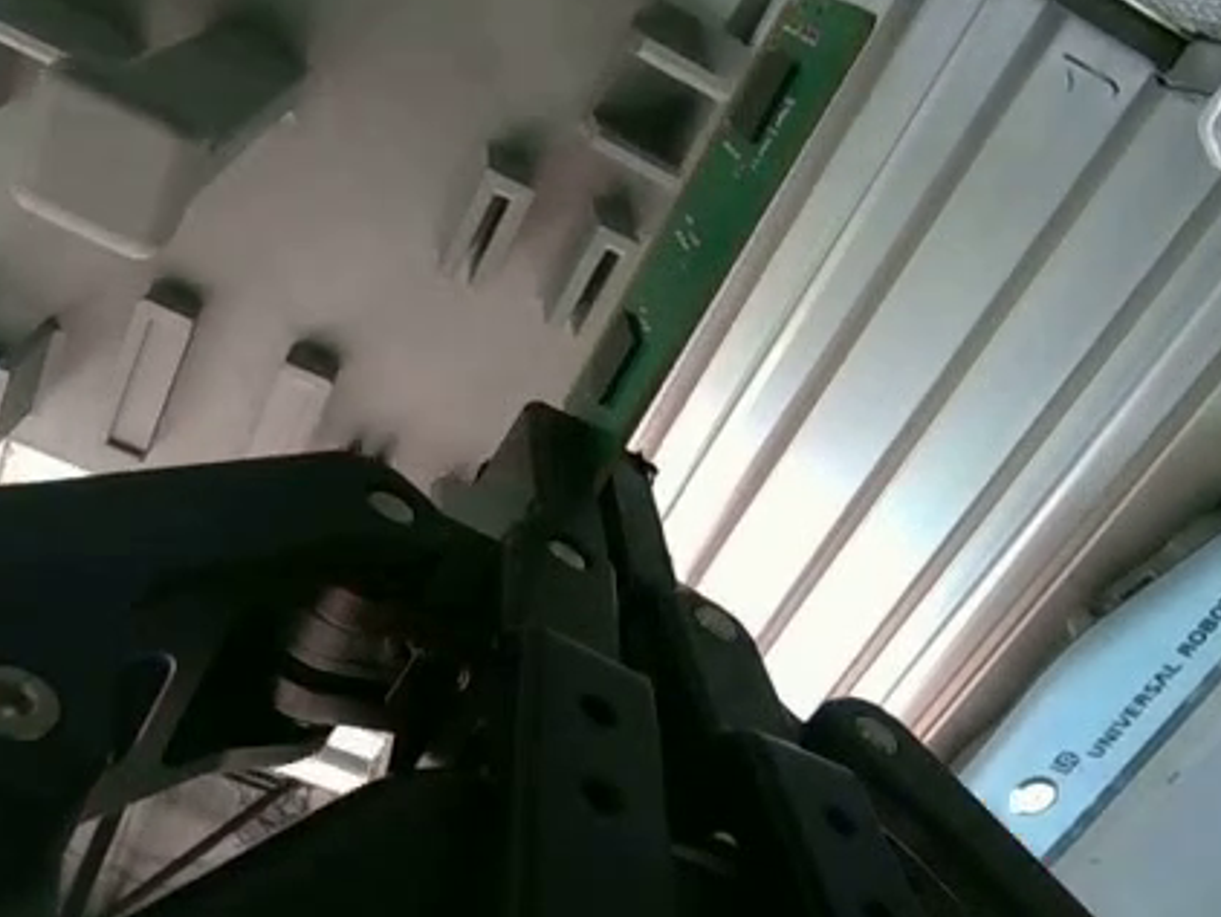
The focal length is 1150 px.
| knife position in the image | Not visible |
| max dimension of the green board (centimeters) | 6.2 |
